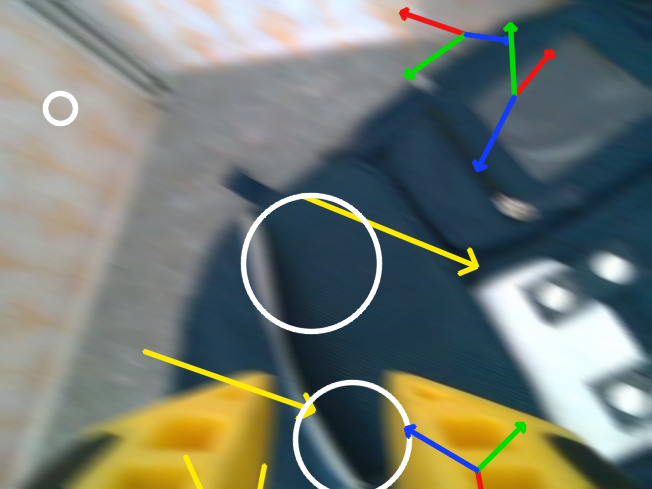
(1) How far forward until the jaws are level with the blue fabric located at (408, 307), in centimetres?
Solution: 13.5 centimeters.
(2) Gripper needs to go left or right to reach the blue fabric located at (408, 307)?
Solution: Right.
